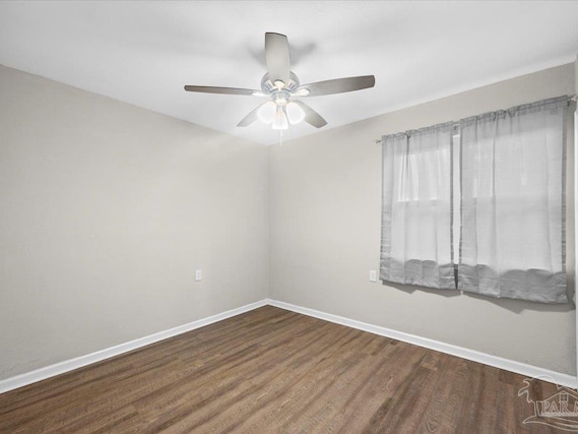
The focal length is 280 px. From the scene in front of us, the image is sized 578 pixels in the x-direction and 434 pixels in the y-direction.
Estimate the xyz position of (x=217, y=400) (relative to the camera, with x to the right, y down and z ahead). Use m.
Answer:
(-0.50, 1.29, 1.99)

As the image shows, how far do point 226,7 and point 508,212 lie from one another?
2559mm

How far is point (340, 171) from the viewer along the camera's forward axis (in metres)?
3.45

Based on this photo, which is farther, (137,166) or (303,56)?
(137,166)

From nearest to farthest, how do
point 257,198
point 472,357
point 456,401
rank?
1. point 456,401
2. point 472,357
3. point 257,198

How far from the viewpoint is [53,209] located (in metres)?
2.34

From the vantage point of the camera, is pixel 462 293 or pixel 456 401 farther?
pixel 462 293

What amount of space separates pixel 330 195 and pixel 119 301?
8.29 ft

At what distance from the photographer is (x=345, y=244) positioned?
3.41 metres

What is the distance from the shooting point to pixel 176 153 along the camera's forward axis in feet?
10.3

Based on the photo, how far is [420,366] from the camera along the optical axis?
2419 mm

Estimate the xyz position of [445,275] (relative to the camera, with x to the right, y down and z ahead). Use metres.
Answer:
(1.46, 0.55, 2.64)

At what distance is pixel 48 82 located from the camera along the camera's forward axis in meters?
2.34

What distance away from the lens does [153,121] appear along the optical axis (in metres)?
2.96

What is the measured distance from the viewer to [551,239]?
2.15 metres

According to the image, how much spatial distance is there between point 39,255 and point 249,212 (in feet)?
7.36

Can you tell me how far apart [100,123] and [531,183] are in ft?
12.2

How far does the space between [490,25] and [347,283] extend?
2.61 m

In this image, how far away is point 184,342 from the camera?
2.93 m

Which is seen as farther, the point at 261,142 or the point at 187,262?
the point at 261,142

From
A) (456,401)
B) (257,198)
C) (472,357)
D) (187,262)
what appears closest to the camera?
(456,401)

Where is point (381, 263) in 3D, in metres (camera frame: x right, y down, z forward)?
(1.00, 0.51, 3.06)

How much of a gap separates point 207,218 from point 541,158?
10.7 ft
